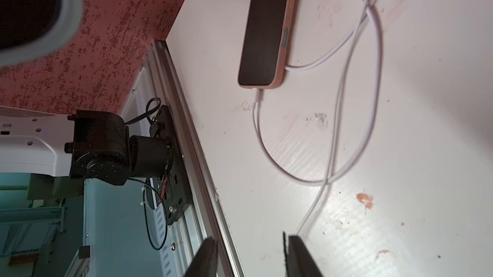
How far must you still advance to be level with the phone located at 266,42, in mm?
231 millimeters more.
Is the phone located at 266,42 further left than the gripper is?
No.
